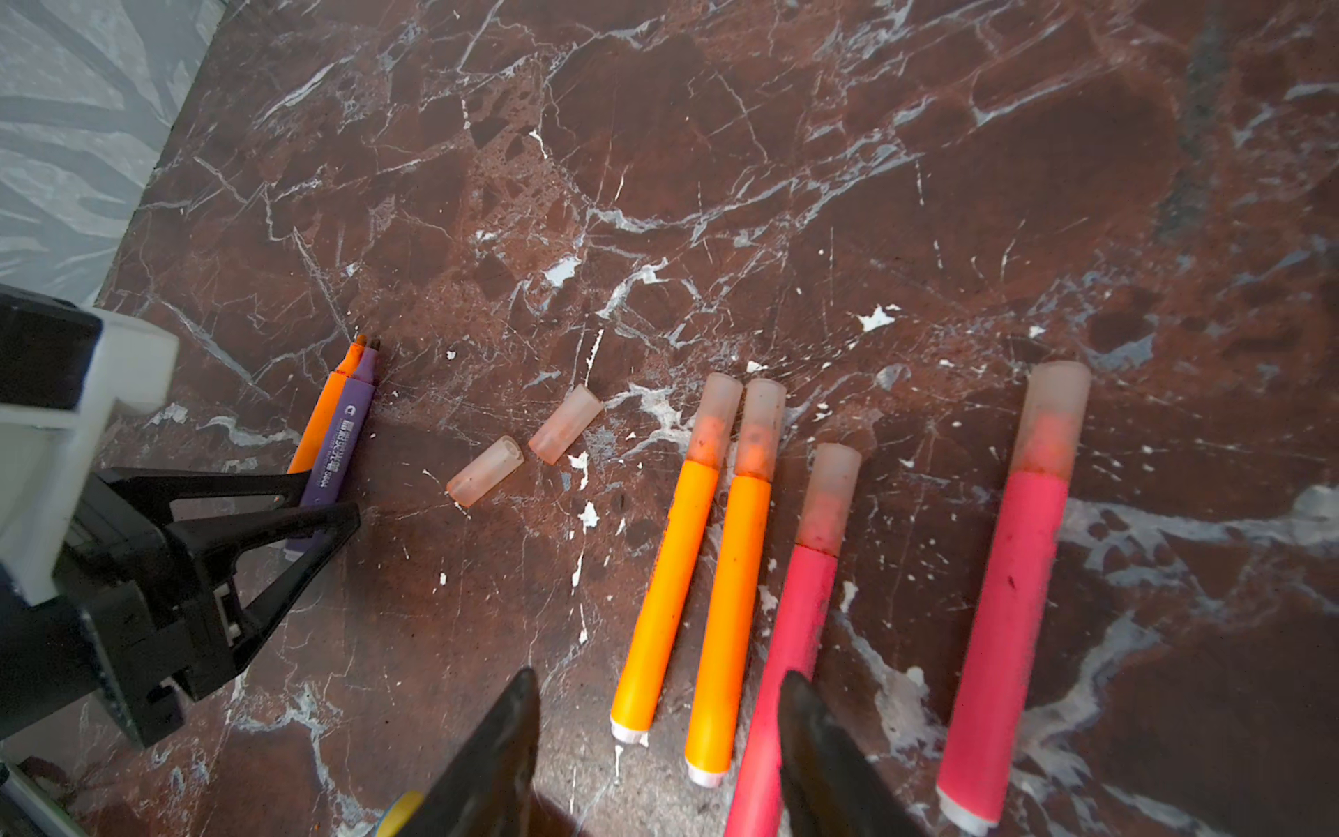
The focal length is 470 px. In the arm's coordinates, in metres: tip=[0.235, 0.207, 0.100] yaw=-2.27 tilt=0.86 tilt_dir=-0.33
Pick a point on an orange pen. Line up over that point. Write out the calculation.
Orange pen: pixel (708, 748)
Going straight down, the gripper lands at: (734, 647)
Gap right in the picture ≈ -0.010 m
Gap up in the picture ≈ -0.029 m
Picture right, in the arm's axes = (cos(yaw), sin(yaw)) = (cos(-2.27), sin(-2.27)) = (-0.644, -0.765)
Picture up, in the arm's axes = (-sin(yaw), cos(yaw)) = (0.765, -0.644)
Move = gap right × picture right + gap up × picture up = -0.010 × (-0.644, -0.765) + (-0.029) × (0.765, -0.644) = (-0.016, 0.026) m
Goal = tip + move = (0.235, 0.207) + (-0.016, 0.026) = (0.219, 0.233) m
Length of the move = √((-0.016)² + 0.026²) = 0.031 m
Already lined up (within 0.02 m)? 0.031 ≥ 0.02, so no
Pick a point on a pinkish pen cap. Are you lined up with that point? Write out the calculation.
Pinkish pen cap: pixel (579, 408)
Going straight down, the gripper lands at: (734, 647)
Gap right in the picture ≈ -0.066 m
Gap up in the picture ≈ 0.092 m
Picture right, in the arm's axes = (cos(yaw), sin(yaw)) = (cos(-2.27), sin(-2.27)) = (-0.644, -0.765)
Picture up, in the arm's axes = (-sin(yaw), cos(yaw)) = (0.765, -0.644)
Move = gap right × picture right + gap up × picture up = -0.066 × (-0.644, -0.765) + 0.092 × (0.765, -0.644) = (0.113, -0.009) m
Goal = tip + move = (0.235, 0.207) + (0.113, -0.009) = (0.348, 0.198) m
Length of the move = √(0.113² + (-0.009)²) = 0.113 m
Lined up (within 0.02 m)? 0.113 ≥ 0.02, so no
